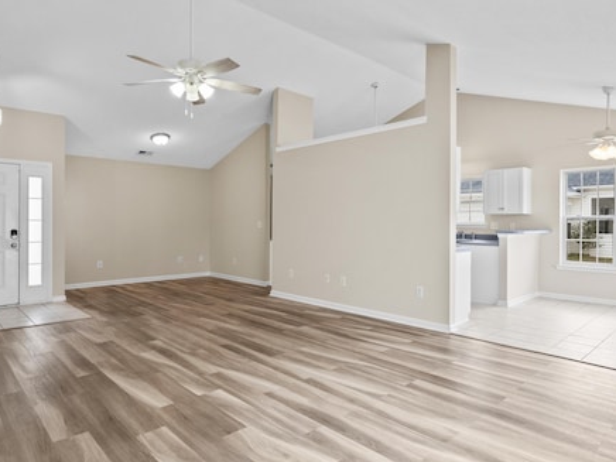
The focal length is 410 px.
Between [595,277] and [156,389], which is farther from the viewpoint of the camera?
[595,277]

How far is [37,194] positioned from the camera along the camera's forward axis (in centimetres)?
628

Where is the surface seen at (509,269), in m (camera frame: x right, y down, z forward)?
(2.92, 0.55, 5.92)

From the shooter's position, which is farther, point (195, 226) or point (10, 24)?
point (195, 226)

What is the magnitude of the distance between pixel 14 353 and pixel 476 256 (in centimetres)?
581

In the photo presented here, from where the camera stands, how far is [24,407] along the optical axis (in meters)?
2.83

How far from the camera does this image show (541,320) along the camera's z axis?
5.13 metres

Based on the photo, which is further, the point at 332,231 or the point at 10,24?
the point at 332,231

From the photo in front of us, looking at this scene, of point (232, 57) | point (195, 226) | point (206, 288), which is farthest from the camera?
point (195, 226)

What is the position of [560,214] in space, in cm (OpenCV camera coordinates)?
(411, -28, 662)

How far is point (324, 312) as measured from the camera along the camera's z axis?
561 cm

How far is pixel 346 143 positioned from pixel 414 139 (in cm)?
106

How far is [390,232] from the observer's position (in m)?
5.19

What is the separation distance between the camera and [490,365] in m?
3.55

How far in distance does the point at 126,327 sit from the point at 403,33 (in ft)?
14.9

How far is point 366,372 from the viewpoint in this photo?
134 inches

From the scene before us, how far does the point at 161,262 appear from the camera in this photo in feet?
28.9

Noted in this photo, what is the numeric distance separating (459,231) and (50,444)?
283 inches

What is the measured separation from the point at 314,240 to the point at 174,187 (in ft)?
13.7

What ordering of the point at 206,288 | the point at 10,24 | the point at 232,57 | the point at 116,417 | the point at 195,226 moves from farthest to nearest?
the point at 195,226 > the point at 206,288 > the point at 232,57 > the point at 10,24 > the point at 116,417

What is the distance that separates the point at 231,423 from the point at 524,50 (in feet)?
13.0

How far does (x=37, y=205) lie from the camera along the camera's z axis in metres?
6.28

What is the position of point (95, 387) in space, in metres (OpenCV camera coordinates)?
(-1.58, 1.16, 3.15)
